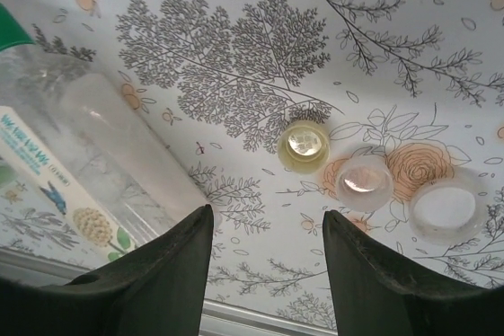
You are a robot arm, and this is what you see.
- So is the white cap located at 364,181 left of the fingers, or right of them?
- Right
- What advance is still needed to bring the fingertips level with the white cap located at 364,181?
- Around 4.5 centimetres
